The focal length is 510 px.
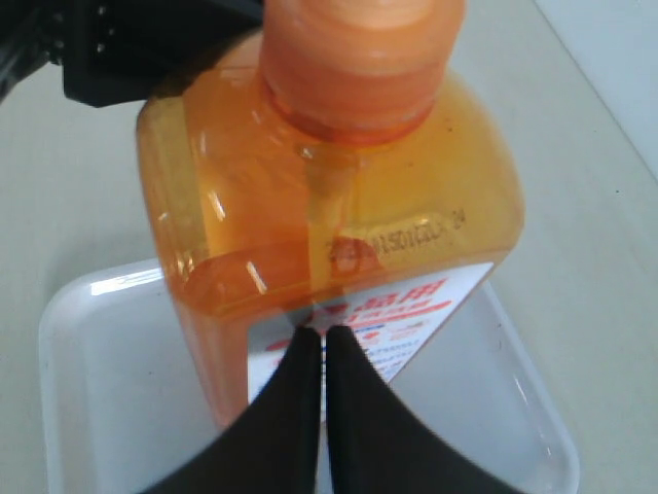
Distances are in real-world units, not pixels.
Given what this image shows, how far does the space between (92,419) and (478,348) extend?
219 mm

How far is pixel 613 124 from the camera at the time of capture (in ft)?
1.423

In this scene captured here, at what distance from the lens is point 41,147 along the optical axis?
13.60 inches

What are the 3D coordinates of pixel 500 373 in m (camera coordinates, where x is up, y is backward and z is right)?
(-0.087, -0.303, 0.102)

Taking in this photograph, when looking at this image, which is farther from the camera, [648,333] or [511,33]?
[511,33]

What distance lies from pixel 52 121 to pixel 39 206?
7.0cm

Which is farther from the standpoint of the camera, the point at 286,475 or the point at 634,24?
the point at 634,24

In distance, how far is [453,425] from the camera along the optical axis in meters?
0.284

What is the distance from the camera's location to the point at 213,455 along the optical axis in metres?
0.067

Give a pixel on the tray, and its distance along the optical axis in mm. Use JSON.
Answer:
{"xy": [92, 391], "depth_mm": 271}

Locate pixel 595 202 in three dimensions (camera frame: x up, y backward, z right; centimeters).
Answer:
(1.8, -38.5, 20.2)

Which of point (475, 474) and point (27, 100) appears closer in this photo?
point (475, 474)

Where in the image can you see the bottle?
(309,174)

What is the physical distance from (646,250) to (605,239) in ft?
0.101

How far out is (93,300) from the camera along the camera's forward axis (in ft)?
0.970

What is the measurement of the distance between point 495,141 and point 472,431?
214 mm

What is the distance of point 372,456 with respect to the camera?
6.6cm

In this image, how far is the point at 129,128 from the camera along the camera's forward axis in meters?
0.365

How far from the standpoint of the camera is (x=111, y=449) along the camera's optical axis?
10.17 inches
